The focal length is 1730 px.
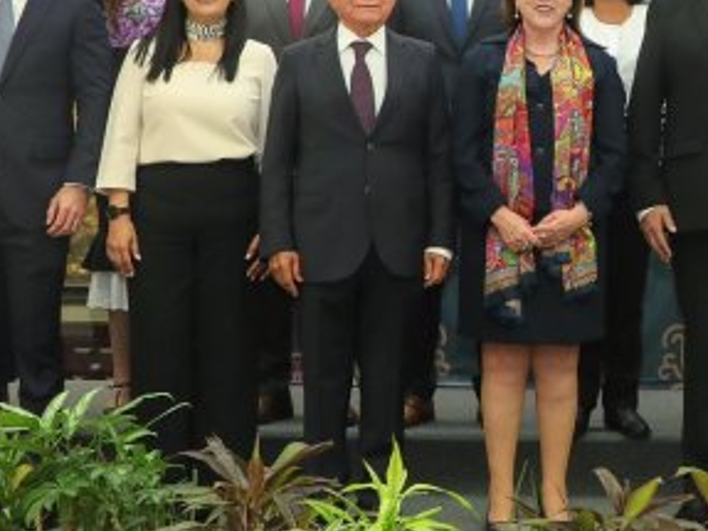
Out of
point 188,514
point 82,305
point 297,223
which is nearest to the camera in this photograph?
point 188,514

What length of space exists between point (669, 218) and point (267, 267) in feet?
3.09

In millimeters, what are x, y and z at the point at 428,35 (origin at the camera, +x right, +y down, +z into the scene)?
(197, -615, 4615)

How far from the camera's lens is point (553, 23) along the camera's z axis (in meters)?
3.93

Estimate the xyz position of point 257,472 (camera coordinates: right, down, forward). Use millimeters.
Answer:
(-162, 355, 3027)

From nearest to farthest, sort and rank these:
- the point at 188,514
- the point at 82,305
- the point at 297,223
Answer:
the point at 188,514, the point at 297,223, the point at 82,305

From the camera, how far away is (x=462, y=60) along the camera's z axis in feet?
13.8

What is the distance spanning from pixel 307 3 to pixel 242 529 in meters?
2.03

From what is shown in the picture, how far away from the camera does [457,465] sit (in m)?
4.57

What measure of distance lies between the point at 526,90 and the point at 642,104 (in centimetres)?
32

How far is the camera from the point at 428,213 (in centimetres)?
405

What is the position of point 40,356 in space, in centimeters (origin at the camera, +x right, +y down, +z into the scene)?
(-72, 21, 414)

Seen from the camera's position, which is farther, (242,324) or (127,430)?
(242,324)

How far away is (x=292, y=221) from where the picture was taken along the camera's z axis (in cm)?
400

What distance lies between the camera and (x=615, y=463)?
4.55m

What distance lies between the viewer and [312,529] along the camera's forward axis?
10.1 feet

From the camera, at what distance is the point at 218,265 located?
4.08 m

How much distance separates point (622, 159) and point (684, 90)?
235mm

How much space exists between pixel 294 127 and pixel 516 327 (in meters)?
0.69

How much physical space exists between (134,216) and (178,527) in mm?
1256

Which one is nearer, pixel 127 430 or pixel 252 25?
pixel 127 430

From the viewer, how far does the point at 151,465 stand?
339 cm

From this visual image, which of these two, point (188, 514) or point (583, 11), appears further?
point (583, 11)
